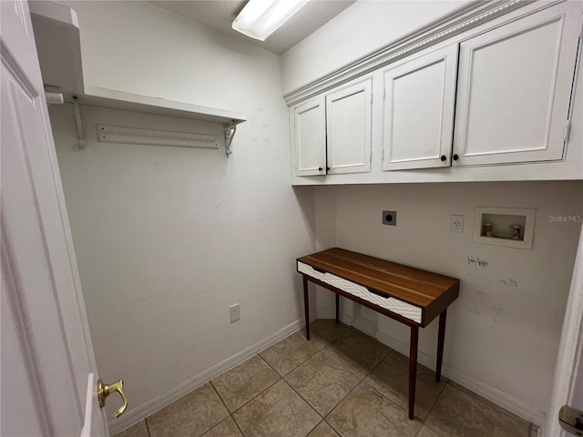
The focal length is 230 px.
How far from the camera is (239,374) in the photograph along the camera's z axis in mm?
1753

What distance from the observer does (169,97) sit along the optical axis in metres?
1.39

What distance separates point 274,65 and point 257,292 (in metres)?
1.85

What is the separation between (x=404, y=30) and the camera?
1.17m

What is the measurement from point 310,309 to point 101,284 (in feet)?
5.67

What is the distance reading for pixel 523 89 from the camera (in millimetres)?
942

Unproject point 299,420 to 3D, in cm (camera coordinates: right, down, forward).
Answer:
(5, 122, 140)

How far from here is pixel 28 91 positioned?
410mm

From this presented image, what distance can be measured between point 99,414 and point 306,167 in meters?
1.69

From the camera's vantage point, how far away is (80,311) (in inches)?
24.0

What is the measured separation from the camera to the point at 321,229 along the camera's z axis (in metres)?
2.29

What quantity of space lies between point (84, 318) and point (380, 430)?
62.1 inches

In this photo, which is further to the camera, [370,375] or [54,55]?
[370,375]

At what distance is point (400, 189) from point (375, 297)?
0.82m

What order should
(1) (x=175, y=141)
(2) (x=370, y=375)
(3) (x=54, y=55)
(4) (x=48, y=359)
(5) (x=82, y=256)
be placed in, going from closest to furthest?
1. (4) (x=48, y=359)
2. (3) (x=54, y=55)
3. (5) (x=82, y=256)
4. (1) (x=175, y=141)
5. (2) (x=370, y=375)

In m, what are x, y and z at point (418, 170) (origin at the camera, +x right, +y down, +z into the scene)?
(0.70, -0.26, 1.27)

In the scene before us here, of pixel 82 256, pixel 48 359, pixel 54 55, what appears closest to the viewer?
pixel 48 359

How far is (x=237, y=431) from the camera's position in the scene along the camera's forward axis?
1.35 meters

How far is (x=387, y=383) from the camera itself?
1.61 m

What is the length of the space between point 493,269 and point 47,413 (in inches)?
73.2

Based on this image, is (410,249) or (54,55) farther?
(410,249)

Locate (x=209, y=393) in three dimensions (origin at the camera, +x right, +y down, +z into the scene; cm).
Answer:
(-57, 121, 160)
